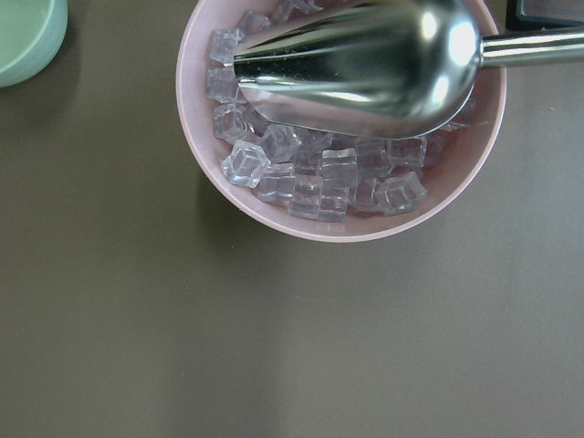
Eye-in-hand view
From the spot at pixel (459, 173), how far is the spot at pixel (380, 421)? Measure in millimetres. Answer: ~203 mm.
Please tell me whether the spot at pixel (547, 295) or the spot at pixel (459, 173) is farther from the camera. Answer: The spot at pixel (547, 295).
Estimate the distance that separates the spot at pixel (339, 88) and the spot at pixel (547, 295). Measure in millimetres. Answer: ~237 mm.
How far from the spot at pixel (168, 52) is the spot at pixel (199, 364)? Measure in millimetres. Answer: ~261 mm.
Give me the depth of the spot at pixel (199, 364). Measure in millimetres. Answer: ~338 mm.
